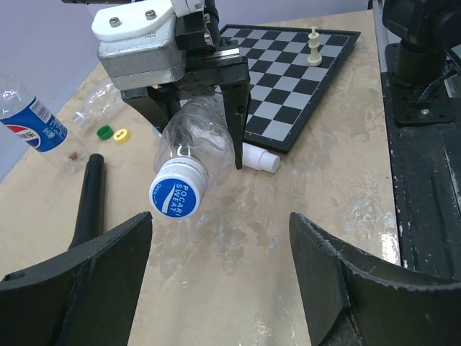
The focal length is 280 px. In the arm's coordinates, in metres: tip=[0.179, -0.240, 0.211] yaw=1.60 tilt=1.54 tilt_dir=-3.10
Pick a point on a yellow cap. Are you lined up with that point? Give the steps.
Yellow cap: pixel (122, 135)
Spot straight below the gripper: (277, 313)
Error right in the image ≈ -0.258 m
Error up in the image ≈ 0.325 m
Image right, in the arm's axes = (cos(yaw), sin(yaw)) = (cos(1.60), sin(1.60)) = (-0.029, 1.000)
Image up, in the arm's axes = (-sin(yaw), cos(yaw)) = (-1.000, -0.029)
Move = error right * image right + error up * image up = -0.258 * (-0.029, 1.000) + 0.325 * (-1.000, -0.029) = (-0.318, -0.267) m
Target = tip + move = (0.179, -0.240) + (-0.318, -0.267) = (-0.139, -0.507) m
Length of the move = sqrt((-0.318)^2 + (-0.267)^2) = 0.415 m
Lined up (within 0.02 m)? 0.415 >= 0.02, so no
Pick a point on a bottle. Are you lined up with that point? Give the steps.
Bottle: pixel (24, 114)
Spot straight below the gripper: (277, 313)
Error right in the image ≈ -0.329 m
Error up in the image ≈ 0.261 m
Image right, in the arm's axes = (cos(yaw), sin(yaw)) = (cos(1.60), sin(1.60)) = (-0.029, 1.000)
Image up, in the arm's axes = (-sin(yaw), cos(yaw)) = (-1.000, -0.029)
Move = error right * image right + error up * image up = -0.329 * (-0.029, 1.000) + 0.261 * (-1.000, -0.029) = (-0.251, -0.337) m
Target = tip + move = (0.179, -0.240) + (-0.251, -0.337) = (-0.072, -0.577) m
Length of the move = sqrt((-0.251)^2 + (-0.337)^2) = 0.420 m
Lined up (within 0.02 m)? 0.420 >= 0.02, so no
